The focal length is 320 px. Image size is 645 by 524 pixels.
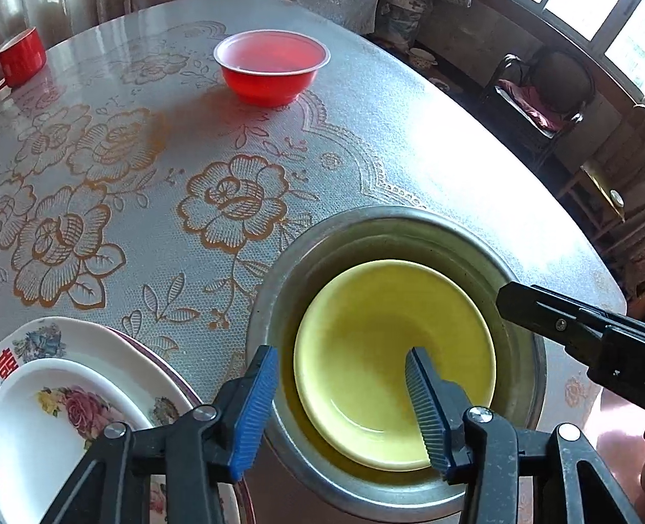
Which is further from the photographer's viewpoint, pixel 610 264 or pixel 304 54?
pixel 610 264

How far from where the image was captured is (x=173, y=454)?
0.058 meters

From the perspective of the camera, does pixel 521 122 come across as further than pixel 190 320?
Yes

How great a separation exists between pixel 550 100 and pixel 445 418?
7.329 ft

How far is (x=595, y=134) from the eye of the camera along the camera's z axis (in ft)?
4.217

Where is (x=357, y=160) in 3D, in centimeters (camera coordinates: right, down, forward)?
(3.1, -9.2, 27.3)

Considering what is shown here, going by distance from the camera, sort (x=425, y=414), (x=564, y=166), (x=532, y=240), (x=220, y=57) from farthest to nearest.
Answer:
1. (x=564, y=166)
2. (x=532, y=240)
3. (x=220, y=57)
4. (x=425, y=414)

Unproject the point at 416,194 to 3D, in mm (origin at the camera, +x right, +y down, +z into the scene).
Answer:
(83, -60, 267)

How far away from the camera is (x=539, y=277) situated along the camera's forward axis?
253 mm

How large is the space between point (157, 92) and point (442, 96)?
0.362m

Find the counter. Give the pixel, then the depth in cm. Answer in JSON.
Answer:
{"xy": [394, 128], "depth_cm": 30.8}

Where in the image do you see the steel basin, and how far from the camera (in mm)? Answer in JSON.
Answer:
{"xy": [518, 365], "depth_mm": 158}

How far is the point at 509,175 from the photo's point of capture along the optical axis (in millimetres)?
316

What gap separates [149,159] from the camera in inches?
9.32

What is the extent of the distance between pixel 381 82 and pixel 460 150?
138mm

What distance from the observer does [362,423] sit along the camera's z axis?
162mm

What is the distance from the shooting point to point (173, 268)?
19.8 cm

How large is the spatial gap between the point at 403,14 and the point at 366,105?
2267mm

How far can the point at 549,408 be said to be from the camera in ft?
0.633
